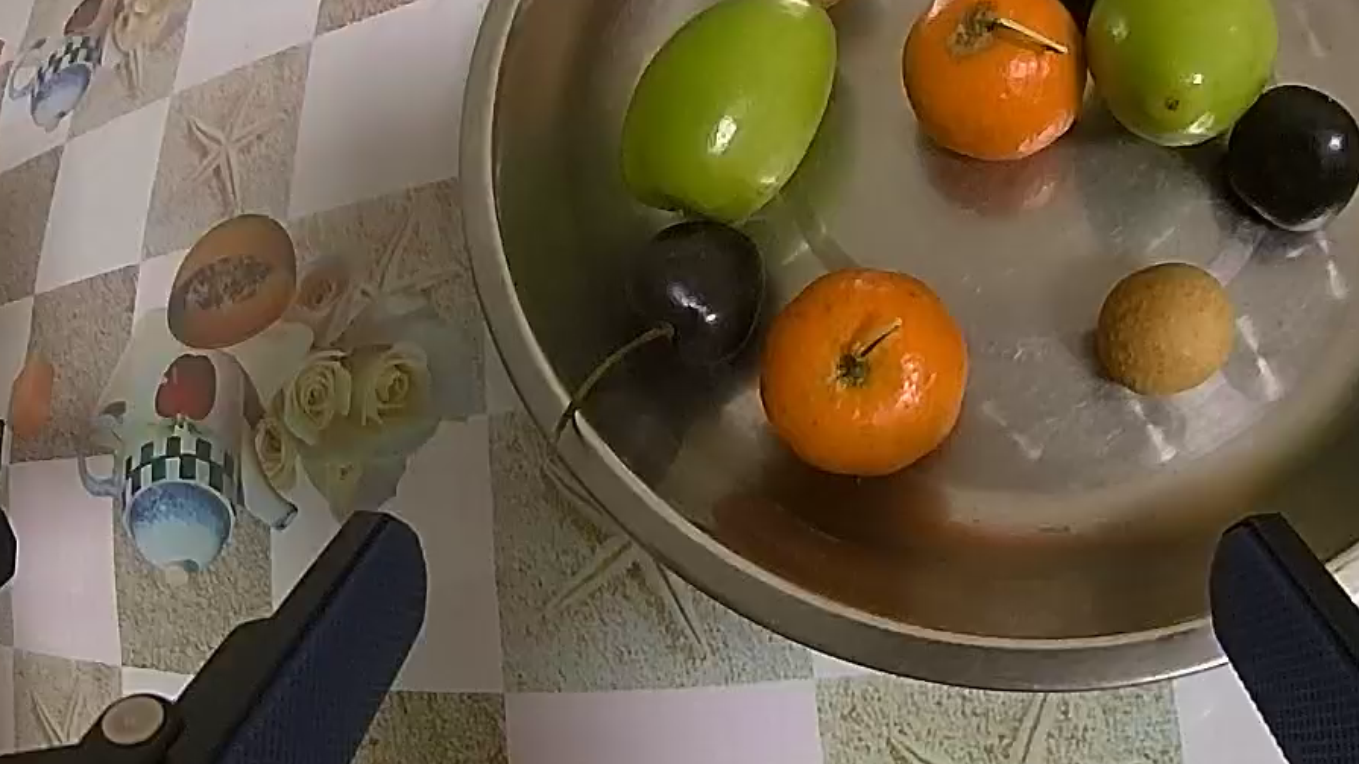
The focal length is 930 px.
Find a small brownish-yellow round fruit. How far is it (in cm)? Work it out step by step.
Location: (1165, 331)
Edge pixels: (1164, 263), (1164, 394)
Span in pixels = 394 - 263 = 131 px
True span ≈ 2.4 cm
Depth = focal length × true span / span in pixels = 930 × 2.4 / 131 = 17.0 cm
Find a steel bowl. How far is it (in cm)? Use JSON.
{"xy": [1046, 550], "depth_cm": 16.4}
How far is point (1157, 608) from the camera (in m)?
0.139
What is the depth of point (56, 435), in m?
0.221
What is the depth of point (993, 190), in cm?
19.5
